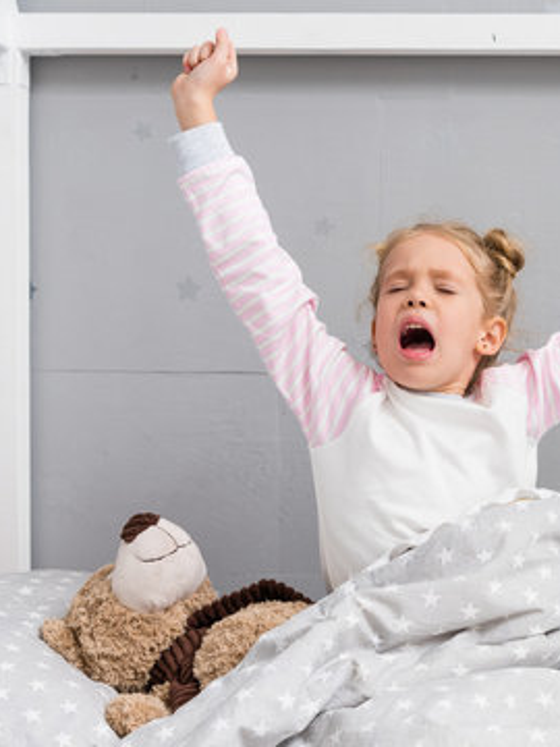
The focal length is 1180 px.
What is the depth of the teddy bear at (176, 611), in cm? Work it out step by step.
Opposite edges: (117, 736), (295, 588)
Actual size ≈ 23.4 cm
Size in pixels = √((295 - 117)² + (736 - 588)²) = 231 px
Depth = focal length × actual size / size in pixels = 1180 × 23.4 / 231 = 119.5 cm
